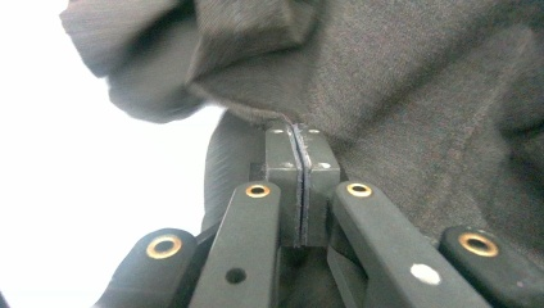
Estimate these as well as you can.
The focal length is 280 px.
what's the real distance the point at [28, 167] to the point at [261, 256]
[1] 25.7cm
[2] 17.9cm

[2] 17.9cm

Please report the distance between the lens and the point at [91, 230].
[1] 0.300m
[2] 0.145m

[2] 0.145m

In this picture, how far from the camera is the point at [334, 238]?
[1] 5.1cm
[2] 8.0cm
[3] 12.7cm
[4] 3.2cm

[2] 8.0cm

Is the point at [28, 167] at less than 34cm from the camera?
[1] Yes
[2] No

[1] Yes

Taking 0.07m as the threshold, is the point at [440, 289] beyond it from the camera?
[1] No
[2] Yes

[1] No

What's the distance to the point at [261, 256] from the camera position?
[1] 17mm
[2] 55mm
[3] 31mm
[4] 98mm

[2] 55mm

